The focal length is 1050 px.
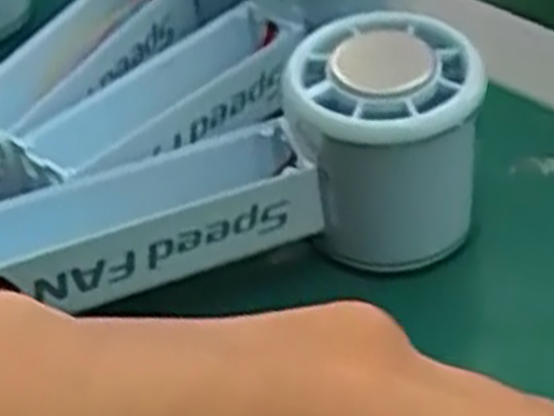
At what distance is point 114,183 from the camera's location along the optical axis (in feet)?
1.006

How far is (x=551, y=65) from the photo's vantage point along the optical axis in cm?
41.8

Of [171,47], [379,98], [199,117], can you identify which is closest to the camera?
[379,98]

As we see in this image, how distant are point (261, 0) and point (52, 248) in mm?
118

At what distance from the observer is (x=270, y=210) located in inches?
11.92

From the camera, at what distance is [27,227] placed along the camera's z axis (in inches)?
11.72

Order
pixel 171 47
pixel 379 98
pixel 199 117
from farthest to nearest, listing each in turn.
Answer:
pixel 171 47
pixel 199 117
pixel 379 98

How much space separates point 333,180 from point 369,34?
0.048m

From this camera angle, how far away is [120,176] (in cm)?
30.9

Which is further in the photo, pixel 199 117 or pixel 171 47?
pixel 171 47

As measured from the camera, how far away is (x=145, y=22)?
37.6cm

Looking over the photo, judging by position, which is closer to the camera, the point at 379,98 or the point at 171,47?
the point at 379,98

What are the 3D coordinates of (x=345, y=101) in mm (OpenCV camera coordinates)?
(19, -29, 292)

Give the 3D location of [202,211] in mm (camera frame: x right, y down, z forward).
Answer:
(-20, 1, 295)

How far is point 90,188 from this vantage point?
12.04 inches

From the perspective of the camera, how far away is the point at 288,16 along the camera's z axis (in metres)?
0.353

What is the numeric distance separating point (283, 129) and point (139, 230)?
2.09 inches

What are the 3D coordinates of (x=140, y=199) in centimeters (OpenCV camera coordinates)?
(-3.7, -0.2, 29.8)

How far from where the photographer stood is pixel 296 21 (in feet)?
1.151

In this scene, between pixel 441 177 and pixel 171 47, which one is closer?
pixel 441 177

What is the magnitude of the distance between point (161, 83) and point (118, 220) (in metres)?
0.083

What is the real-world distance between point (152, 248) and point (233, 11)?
106 mm
